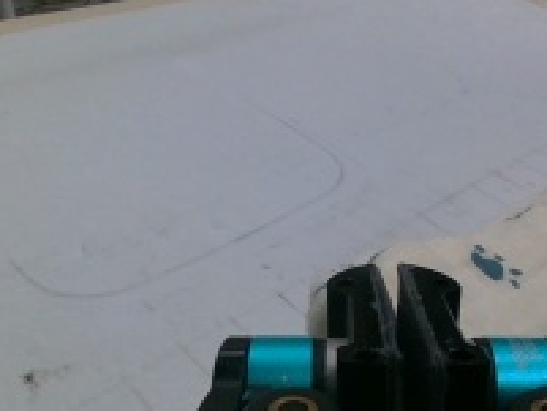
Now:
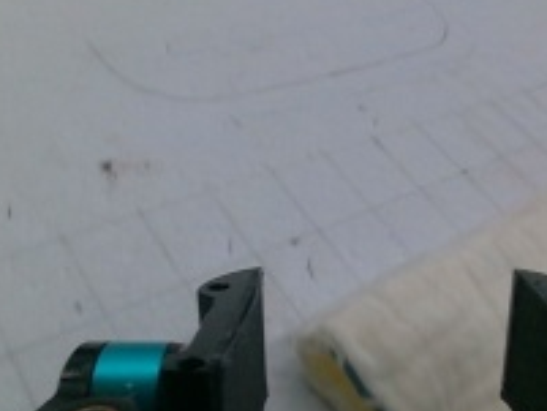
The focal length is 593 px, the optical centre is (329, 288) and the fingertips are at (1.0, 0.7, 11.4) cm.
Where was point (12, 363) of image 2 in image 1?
out of view
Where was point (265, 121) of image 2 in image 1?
[176, 299]
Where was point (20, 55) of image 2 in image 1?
out of view
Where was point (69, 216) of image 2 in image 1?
out of view
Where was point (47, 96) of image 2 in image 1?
out of view
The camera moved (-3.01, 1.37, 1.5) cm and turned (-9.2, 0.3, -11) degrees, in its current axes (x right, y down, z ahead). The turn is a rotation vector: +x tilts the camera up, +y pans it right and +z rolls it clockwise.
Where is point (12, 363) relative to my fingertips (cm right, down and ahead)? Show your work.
Same point in image 1: out of view, so can't triangulate
Depth by eye ≈ 12.0 cm
Right of the camera = (x - centre x) · depth / focal length = (12 - 329) · 12.0 / 593 = -6.4 cm
Down from the camera = (y - centre y) · depth / focal length = (363 - 288) · 12.0 / 593 = 1.5 cm
From the fingertips = (right, down, depth) - fingertips = (-6.4, 1.5, 12.0) - (1.0, 0.7, 11.4) = (-7.4, 0.8, 0.6) cm
Would closing now pinch that exact spot? no
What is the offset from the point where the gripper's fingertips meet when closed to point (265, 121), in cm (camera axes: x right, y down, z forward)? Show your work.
Same point in image 1: (176, 299)
Lens distortion: small
With the camera's turn undone = (176, 299) rotated by (9.2, -0.3, 11) degrees = (180, 173)
Parallax in x = 180 - 265 = -85 px
Pixels from centre = 180 - 329 = -149 px
Depth = (focal length · move right - pixels from centre · move ahead) / parallax = (593 · (-3.01) - (-149) · 1.5) / (-85) = (-1784.93 - (-223.5)) / (-85) = -1561.43 / (-85) = 18.4 cm
Right of the camera = (x - centre x) · depth / focal length = (265 - 329) · 18.4 / 593 = -2.0 cm
Down from the camera = (y - centre y) · depth / focal length = (121 - 288) · 18.4 / 593 = -5.2 cm
From the fingertips = (right, down, depth) - fingertips = (-2.0, -5.2, 18.4) - (1.0, 0.7, 11.4) = (-3.0, -5.9, 7.0) cm
Would closing now pinch that exact spot? no
